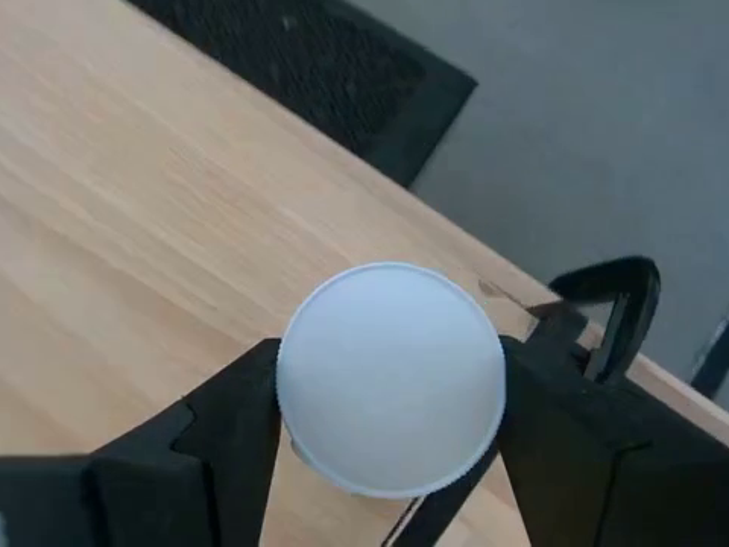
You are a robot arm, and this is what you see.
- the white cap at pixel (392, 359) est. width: 4.2 cm
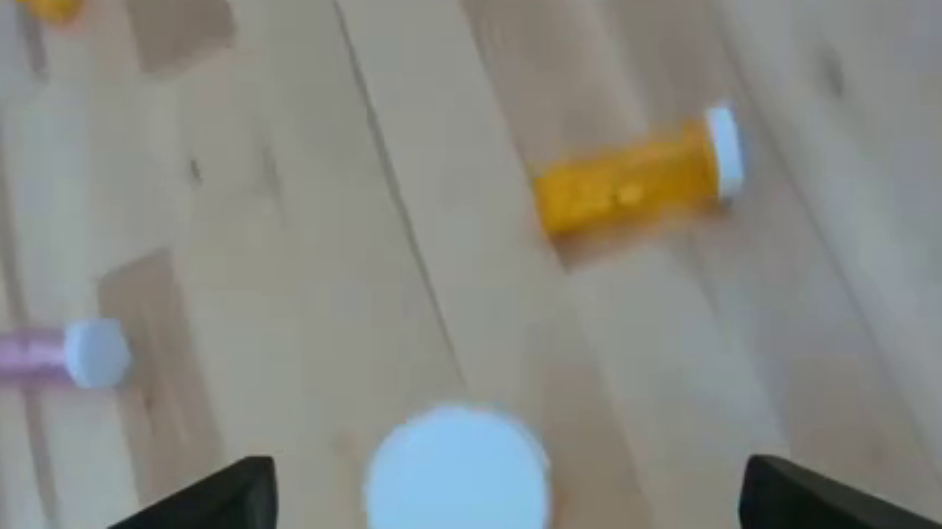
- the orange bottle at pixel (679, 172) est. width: 2.3 cm
